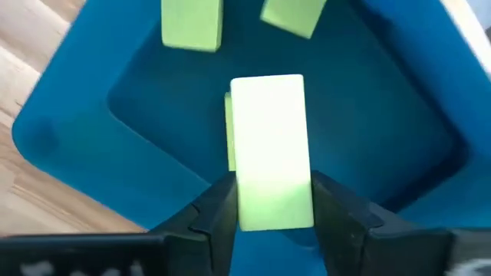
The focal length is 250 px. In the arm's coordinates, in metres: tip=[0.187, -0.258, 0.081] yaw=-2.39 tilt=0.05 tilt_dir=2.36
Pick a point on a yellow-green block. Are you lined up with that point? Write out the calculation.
Yellow-green block: pixel (192, 16)
Where the gripper would land: (274, 181)
Error right in the image ≈ -0.042 m
Error up in the image ≈ 0.068 m
Image right, in the arm's axes = (cos(yaw), sin(yaw)) = (cos(-2.39), sin(-2.39)) = (-0.731, -0.683)
Image up, in the arm's axes = (-sin(yaw), cos(yaw)) = (0.683, -0.731)
Move = error right × image right + error up × image up = -0.042 × (-0.731, -0.683) + 0.068 × (0.683, -0.731) = (0.077, -0.021) m
New position = tip + move = (0.187, -0.258) + (0.077, -0.021) = (0.264, -0.279) m
Distance to move = √(0.077² + (-0.021)²) = 0.080 m
Lined up (within 0.02 m)? 0.080 ≥ 0.02, so no
